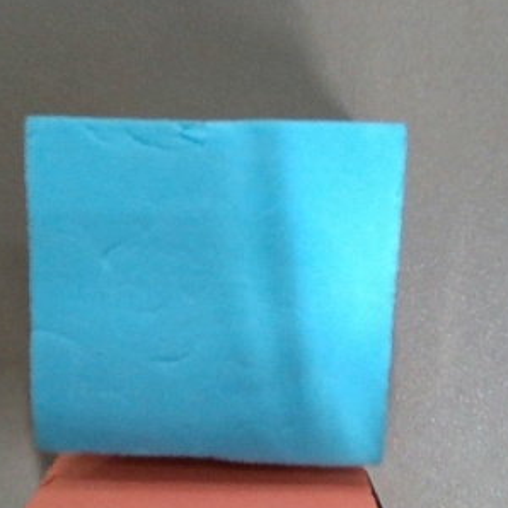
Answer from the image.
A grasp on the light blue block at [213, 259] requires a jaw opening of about 6.1 centimeters.
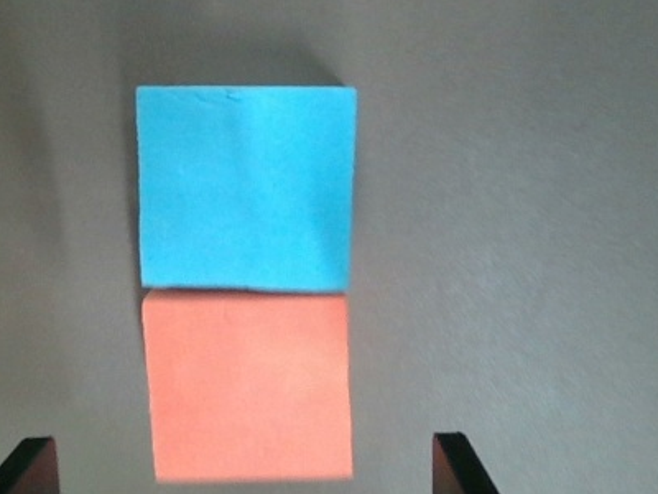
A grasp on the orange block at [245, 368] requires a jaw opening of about 6.1 centimeters.
